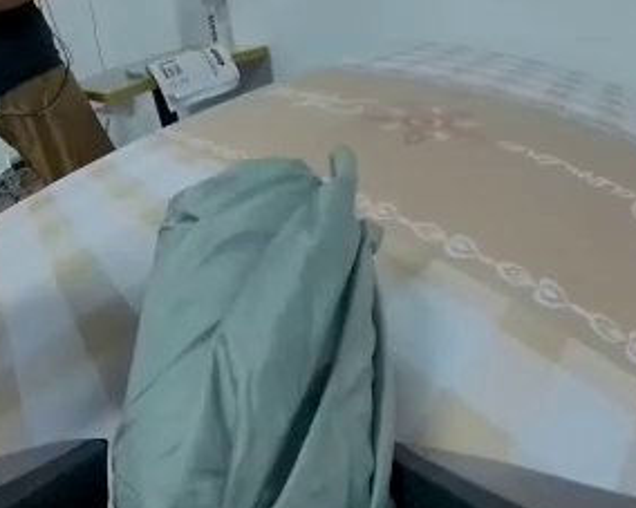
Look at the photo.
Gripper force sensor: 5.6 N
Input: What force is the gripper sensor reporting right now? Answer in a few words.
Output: 5.6 N
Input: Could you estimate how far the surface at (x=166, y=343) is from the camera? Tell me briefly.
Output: Somewhere near 80mm.
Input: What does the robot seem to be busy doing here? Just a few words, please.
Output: Handling a grey-green fabric item
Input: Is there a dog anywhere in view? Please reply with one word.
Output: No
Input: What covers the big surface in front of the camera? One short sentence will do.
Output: It is covered with a beige and white checked cloth that has decorative patterns.
